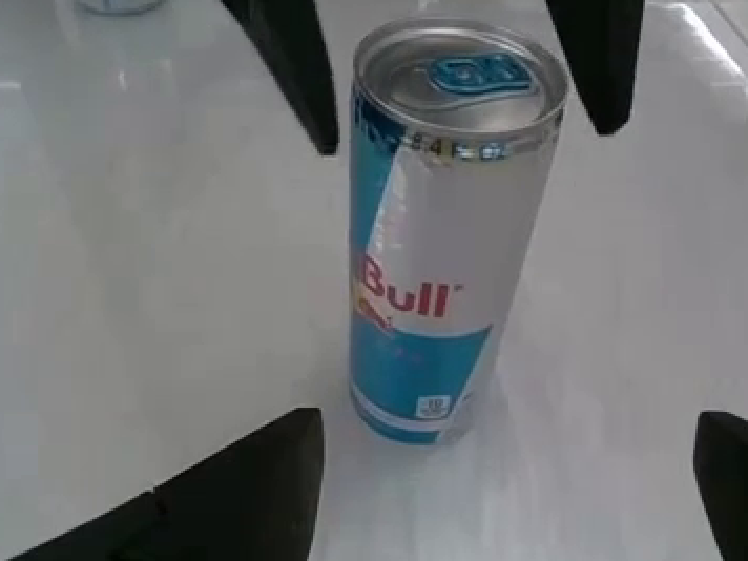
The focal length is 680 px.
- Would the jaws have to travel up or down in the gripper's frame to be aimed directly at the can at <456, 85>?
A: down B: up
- B
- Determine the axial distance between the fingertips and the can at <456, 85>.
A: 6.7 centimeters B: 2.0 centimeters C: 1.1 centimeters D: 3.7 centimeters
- A
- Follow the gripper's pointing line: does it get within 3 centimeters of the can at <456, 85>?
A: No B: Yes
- A
